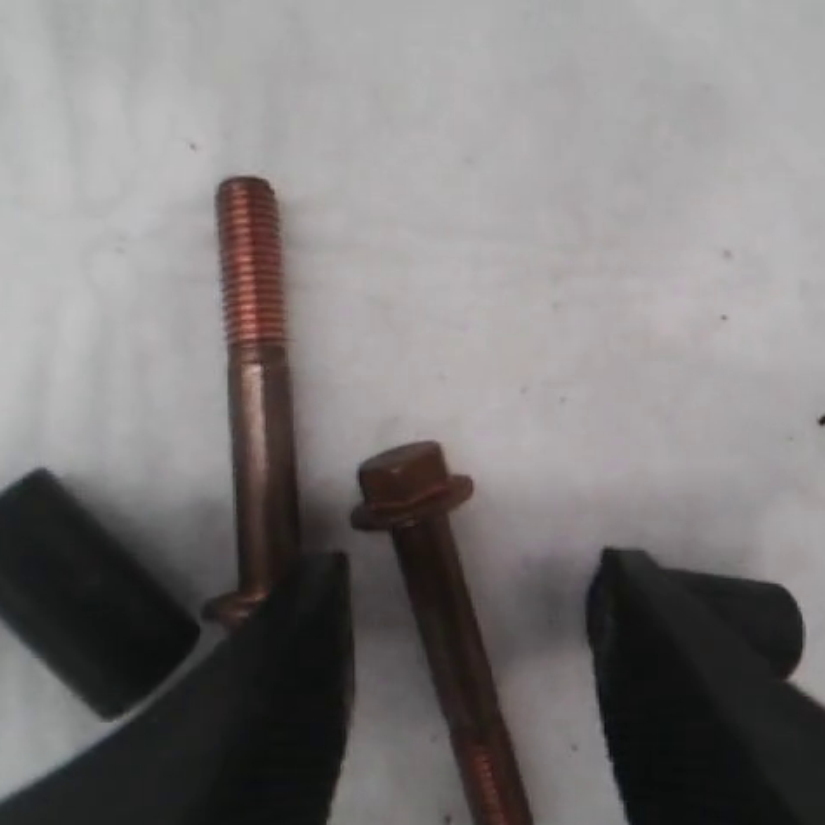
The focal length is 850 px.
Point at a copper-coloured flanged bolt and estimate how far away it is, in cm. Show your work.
Location: (450, 678)
Opposite edges: (401, 447), (462, 783)
Span in the image = sqrt((462 - 401)**2 + (783 - 447)**2) = 341 px
True span ~ 5.7 cm
Depth = focal length * true span / span in the image = 850 * 5.7 / 341 = 14.2 cm
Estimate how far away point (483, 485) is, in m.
0.150
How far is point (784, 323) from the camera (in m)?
0.168
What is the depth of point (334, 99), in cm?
14.3
